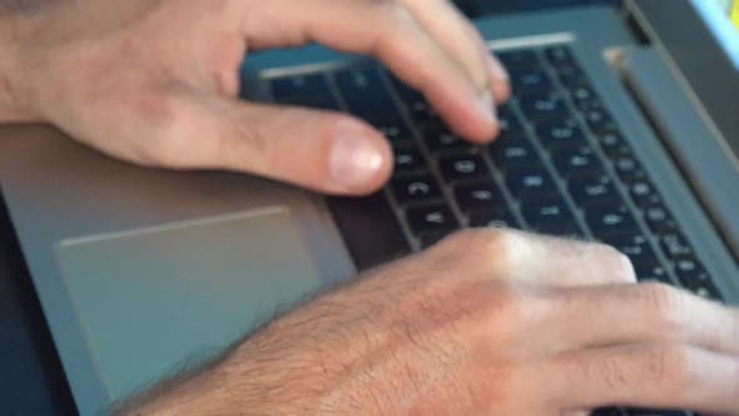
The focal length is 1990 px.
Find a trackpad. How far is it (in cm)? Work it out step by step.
Location: (180, 291)
Opposite edges: (80, 323), (308, 251)
Apparent size = √((308 - 80)² + (323 - 251)²) = 239 px
Real size ≈ 7.0 cm
Depth = focal length · real size / apparent size = 1990 · 7.0 / 239 = 58.3 cm
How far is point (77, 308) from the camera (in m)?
0.573
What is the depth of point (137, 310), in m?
0.573
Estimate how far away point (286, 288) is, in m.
0.586
